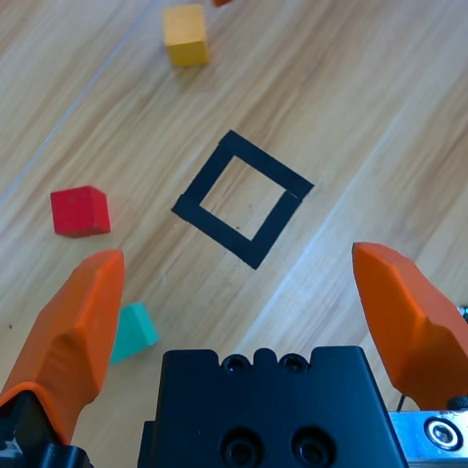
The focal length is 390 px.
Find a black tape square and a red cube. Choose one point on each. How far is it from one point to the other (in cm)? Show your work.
Black tape square: pixel (253, 250), depth ≈ 37.7 cm
Red cube: pixel (79, 208), depth ≈ 35.3 cm
Offset in the image plane ≈ 16.6 cm
Depth offset = 37.7 − 35.3 = 2.4 cm
Straight-line distance = √(offset in the image plane² + depth offset²) = √(16.6² + 2.4²) = 16.8 cm
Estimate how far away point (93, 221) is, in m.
0.351
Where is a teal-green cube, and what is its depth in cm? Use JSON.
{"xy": [135, 336], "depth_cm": 33.6}
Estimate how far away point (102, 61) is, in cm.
41.3
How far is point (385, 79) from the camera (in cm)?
38.9
